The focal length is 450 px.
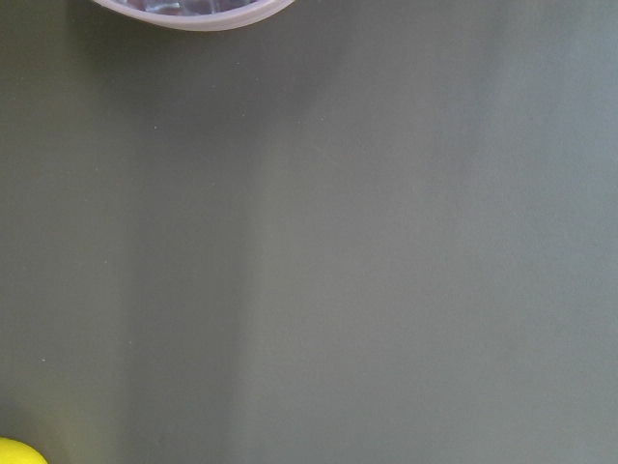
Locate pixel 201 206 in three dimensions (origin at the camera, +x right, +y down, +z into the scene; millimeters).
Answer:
(-80, -18, 330)

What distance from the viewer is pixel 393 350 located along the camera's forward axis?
339 mm

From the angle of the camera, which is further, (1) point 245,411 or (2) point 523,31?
(1) point 245,411

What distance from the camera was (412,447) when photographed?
34.7cm

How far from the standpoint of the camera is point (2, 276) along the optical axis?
341mm

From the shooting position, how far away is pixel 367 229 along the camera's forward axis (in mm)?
328

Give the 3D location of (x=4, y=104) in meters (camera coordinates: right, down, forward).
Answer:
(-0.224, -0.092, 0.325)

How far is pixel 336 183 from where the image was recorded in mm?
325

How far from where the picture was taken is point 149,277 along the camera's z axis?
338 mm

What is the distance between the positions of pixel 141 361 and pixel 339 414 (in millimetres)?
159

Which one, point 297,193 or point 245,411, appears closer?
point 297,193

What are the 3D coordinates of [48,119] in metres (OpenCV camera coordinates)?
(-0.191, -0.081, 0.326)

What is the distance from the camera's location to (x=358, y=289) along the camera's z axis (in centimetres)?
33.4

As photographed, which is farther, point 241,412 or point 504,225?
point 241,412

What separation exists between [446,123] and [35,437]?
0.402m

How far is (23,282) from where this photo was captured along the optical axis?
13.45 inches

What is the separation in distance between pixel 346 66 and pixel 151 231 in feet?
0.611

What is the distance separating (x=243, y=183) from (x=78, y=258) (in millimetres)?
139

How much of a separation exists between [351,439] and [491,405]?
0.111 metres

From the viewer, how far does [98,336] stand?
0.345 metres

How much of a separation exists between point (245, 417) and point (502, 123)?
292mm
